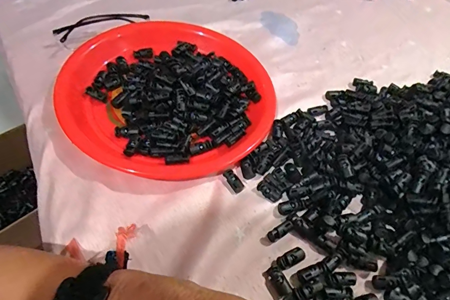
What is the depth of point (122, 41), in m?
0.414
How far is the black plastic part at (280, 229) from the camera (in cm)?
34.1
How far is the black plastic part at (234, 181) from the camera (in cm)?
37.3
